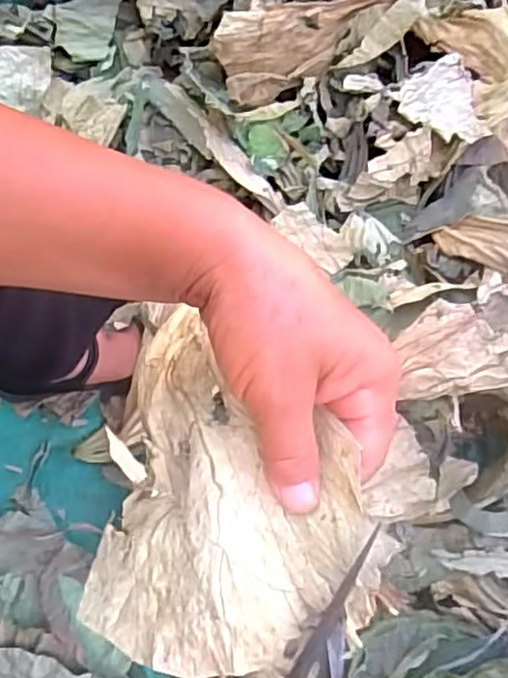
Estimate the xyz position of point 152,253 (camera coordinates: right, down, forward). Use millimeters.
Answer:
(-40, -34, 258)

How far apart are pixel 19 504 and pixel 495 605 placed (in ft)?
1.540

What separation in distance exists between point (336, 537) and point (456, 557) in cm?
45.3

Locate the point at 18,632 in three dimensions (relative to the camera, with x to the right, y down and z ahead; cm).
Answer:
(-21.3, 26.4, 60.2)

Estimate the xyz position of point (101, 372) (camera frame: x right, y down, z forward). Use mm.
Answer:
(-155, 33, 670)

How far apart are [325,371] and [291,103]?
56.7 centimetres

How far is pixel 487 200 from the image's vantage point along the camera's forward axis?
0.733 metres

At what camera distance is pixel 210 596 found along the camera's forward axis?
0.876 feet

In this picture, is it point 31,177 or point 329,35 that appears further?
point 329,35

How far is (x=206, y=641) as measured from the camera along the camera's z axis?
26.3 cm

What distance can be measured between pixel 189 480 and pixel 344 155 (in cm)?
57.4

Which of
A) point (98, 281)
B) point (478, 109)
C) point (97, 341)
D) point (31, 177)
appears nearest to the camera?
point (31, 177)

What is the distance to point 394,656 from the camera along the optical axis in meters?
0.576

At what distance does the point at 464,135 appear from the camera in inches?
27.95

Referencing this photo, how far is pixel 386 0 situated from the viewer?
720mm

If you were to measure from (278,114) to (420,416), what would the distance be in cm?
36.8

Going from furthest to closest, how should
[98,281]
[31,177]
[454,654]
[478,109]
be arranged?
[478,109]
[454,654]
[98,281]
[31,177]

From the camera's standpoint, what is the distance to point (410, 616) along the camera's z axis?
1.969 feet

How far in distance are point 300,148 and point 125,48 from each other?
0.273m

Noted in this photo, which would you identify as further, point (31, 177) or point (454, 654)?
point (454, 654)

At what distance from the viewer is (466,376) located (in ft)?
2.003

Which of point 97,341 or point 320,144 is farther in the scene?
point 320,144

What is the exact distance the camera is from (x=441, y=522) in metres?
0.705
